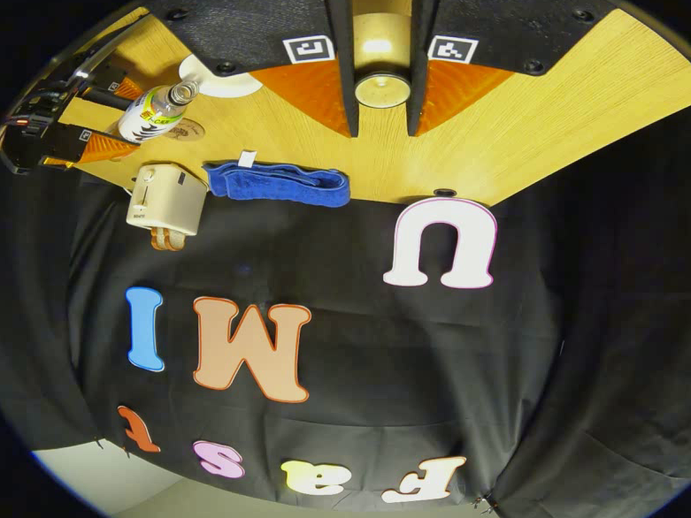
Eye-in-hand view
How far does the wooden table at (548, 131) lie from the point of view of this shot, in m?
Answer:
0.251 metres
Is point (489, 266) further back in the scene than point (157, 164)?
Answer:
yes
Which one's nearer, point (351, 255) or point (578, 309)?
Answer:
point (578, 309)
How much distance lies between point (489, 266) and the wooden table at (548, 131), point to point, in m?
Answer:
0.532 metres
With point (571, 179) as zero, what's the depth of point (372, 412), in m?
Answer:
0.187 metres
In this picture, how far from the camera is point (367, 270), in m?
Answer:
0.755 metres
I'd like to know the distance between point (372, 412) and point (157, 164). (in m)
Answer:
0.919 metres
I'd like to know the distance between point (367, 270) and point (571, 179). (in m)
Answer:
0.626 metres
